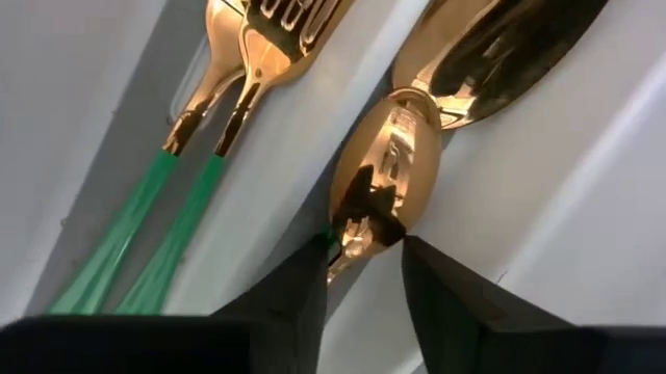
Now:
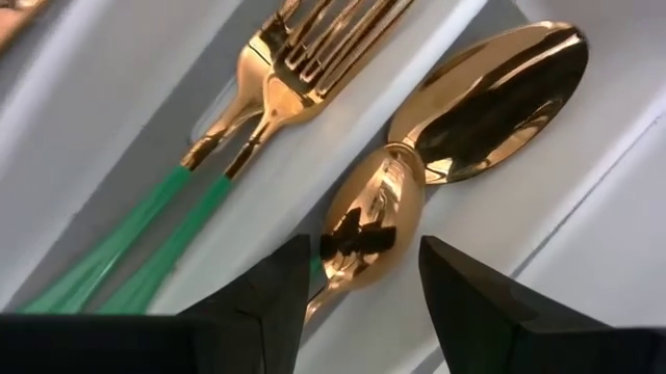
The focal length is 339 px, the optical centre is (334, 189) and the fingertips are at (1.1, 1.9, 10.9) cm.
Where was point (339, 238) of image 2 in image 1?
[350, 202]
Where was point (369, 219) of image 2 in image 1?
[382, 176]
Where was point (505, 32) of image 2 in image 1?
out of view
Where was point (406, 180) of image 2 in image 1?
[419, 127]
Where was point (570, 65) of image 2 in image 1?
out of view
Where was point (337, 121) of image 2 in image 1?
[332, 72]
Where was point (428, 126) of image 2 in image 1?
[441, 61]
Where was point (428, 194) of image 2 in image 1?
[444, 140]
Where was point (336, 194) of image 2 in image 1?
[343, 156]
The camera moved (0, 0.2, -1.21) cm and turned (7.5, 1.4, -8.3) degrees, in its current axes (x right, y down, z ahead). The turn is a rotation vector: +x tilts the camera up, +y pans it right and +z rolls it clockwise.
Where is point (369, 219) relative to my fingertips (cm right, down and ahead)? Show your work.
Same point in image 1: (382, 176)
Lens distortion: small
With the camera's turn undone = (382, 176) rotated by (-7.5, -1.4, 8.3) degrees = (372, 227)
Parallax in y = 227 - 219 = 8 px, too small to triangulate
Depth by eye: about 10.5 cm
Right of the camera = (x - centre x) * depth / focal length = (369 - 334) * 10.5 / 339 = 1.1 cm
Down from the camera = (y - centre y) * depth / focal length = (219 - 189) * 10.5 / 339 = 0.9 cm
Offset = (right, down, depth) - fingertips = (1.1, 0.9, 10.5) - (1.1, 1.9, 10.9) = (0.0, -1.0, -0.4) cm
Would the fingertips close on that exact spot? maybe
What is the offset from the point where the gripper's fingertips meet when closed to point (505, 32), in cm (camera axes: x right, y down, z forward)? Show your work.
Same point in image 1: out of view, so can't triangulate
Depth by eye: about 9.6 cm
Right of the camera = (x - centre x) * depth / focal length = (505 - 334) * 9.6 / 339 = 4.8 cm
Down from the camera = (y - centre y) * depth / focal length = (32 - 189) * 9.6 / 339 = -4.4 cm
Offset = (right, down, depth) - fingertips = (4.8, -4.4, 9.6) - (1.1, 1.9, 10.9) = (3.7, -6.3, -1.3) cm
Would the fingertips close on that exact spot? no
